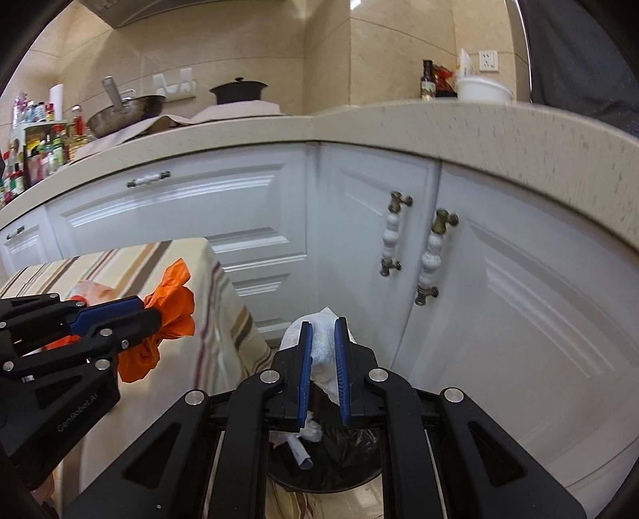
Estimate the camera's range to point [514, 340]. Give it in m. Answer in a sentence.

Seen from the camera, point [514, 340] lies at a depth of 0.171 m.

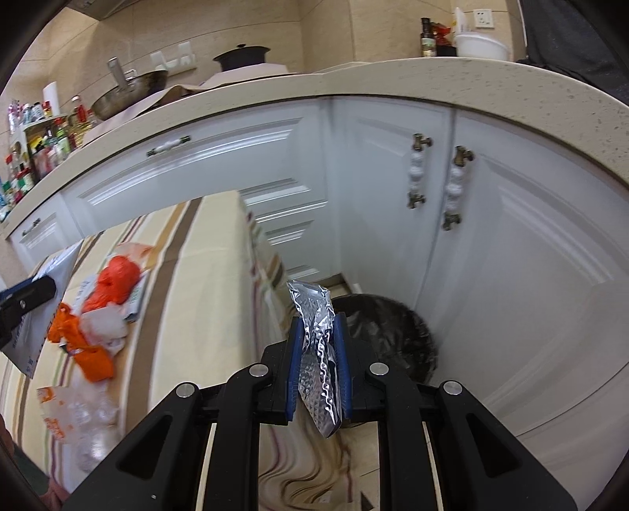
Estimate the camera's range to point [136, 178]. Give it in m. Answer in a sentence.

Seen from the camera, point [136, 178] lies at a depth of 0.464 m.

